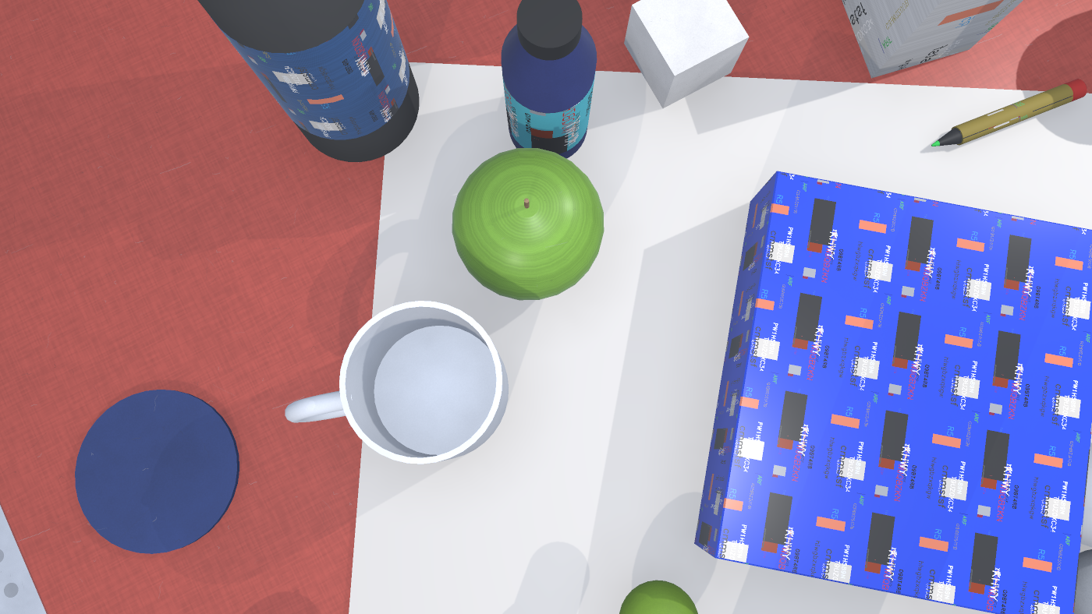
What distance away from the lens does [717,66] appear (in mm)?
508

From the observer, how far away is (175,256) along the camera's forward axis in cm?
51.8

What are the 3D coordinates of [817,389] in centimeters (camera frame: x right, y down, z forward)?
(13.9, 4.3, 44.2)

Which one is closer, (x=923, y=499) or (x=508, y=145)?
(x=923, y=499)

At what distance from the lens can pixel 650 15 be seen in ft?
1.600

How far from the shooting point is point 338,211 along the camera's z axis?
0.522m

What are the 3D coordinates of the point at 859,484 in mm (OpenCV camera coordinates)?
(158, 89, 435)

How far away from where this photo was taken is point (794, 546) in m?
0.431

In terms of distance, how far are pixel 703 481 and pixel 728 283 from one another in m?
0.117

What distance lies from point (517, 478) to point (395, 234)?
0.530ft

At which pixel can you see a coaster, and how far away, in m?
(157, 471), 0.495 m

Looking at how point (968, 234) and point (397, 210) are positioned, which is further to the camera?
point (397, 210)

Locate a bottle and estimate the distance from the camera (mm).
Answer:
(548, 76), 415 mm

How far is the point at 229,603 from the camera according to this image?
488 millimetres

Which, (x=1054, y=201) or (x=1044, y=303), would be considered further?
(x=1054, y=201)

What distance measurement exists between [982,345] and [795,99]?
0.607 ft

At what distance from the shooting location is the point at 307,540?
1.618 ft

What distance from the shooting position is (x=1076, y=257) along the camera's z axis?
17.85 inches

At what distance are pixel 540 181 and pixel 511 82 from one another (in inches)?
2.04
